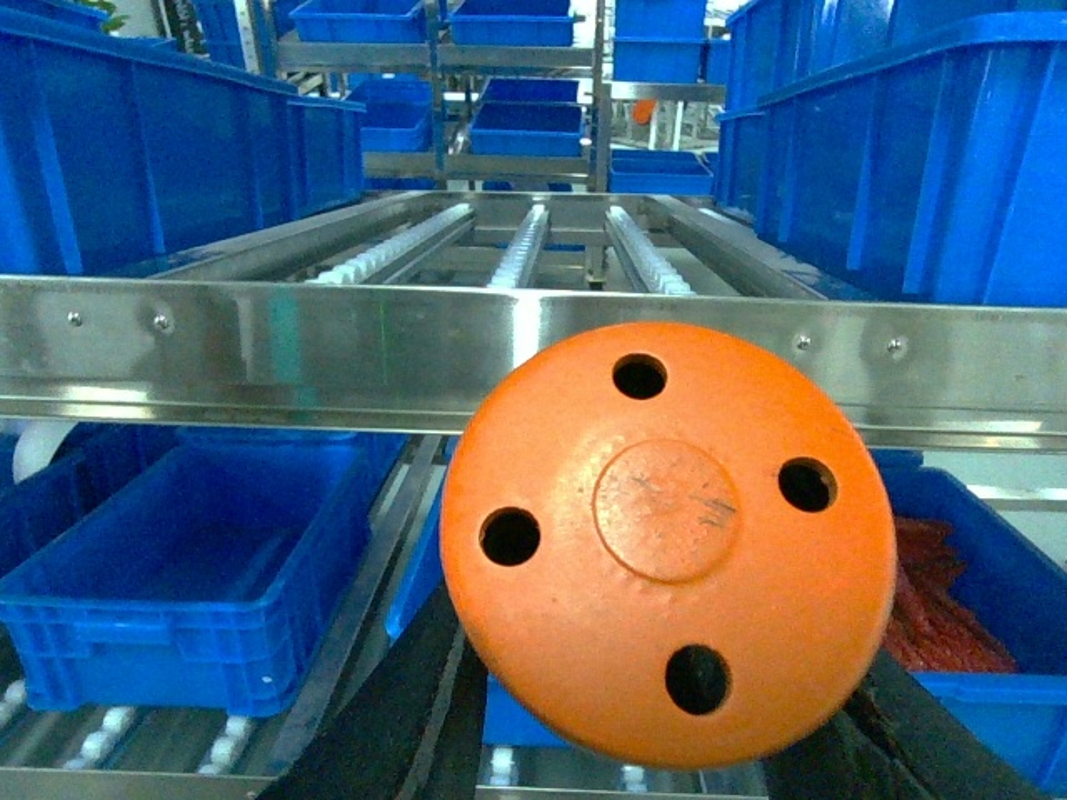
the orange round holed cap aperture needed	4.5 centimeters
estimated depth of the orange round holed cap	6.5 centimeters
